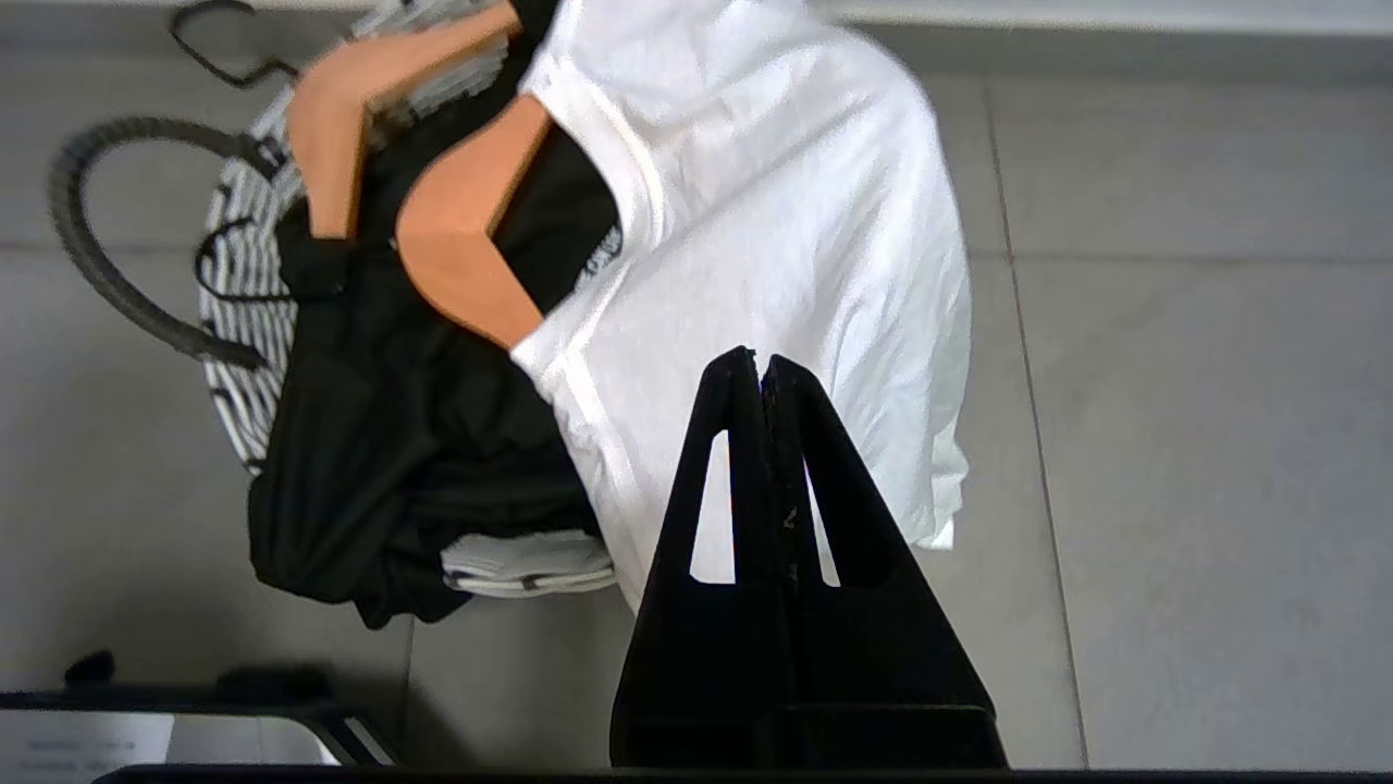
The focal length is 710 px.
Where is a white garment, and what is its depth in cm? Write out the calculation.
Position in the image: (742, 112)
Endpoints: (563, 303), (969, 303)
Span in the image = 969 − 563 = 406 px
True span ≈ 18.9 cm
Distance from the camera = focal length × true span / span in the image = 710 × 18.9 / 406 = 33.1 cm
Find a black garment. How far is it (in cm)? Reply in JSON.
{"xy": [418, 458], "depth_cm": 32.3}
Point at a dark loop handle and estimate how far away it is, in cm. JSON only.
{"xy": [99, 139], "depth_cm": 32.5}
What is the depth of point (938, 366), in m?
0.332
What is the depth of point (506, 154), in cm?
35.4
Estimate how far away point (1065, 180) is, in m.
0.777
